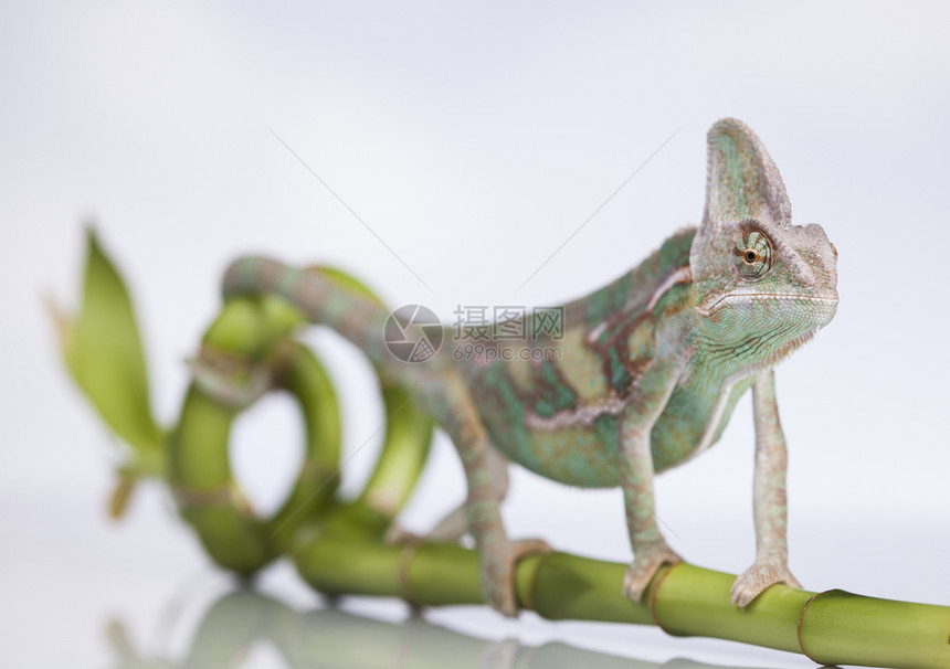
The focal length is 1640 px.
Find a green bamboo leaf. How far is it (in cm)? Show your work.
Location: (109, 352)
Edge pixels: (87, 231), (147, 460)
Span in the image = √((147 - 87)² + (460 - 231)²) = 237 px
Real span ≈ 8.0 cm
Depth = focal length × real span / span in the image = 1640 × 8.0 / 237 = 55.4 cm
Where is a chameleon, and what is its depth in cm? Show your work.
Location: (619, 370)
Edge pixels: (199, 370), (835, 304)
Span in the image = √((835 - 199)² + (370 - 304)²) = 639 px
Real span ≈ 14.9 cm
Depth = focal length × real span / span in the image = 1640 × 14.9 / 639 = 38.2 cm
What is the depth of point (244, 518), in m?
0.48
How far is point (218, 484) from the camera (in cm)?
48.1
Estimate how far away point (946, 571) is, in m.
0.37
